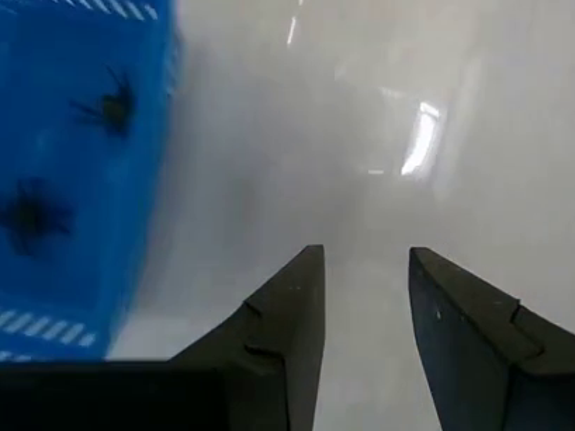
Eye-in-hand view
(1) Is the black spider at 28,215 inside the sphere of radius 6.9 cm centered on the gripper fingertips?
Solution: no
(2) is the blue basket at 18,9 to the right of the robot's gripper?
Solution: no
(3) What's the vertical direction in the image for the gripper to approach the blue basket at 18,9?
Solution: up
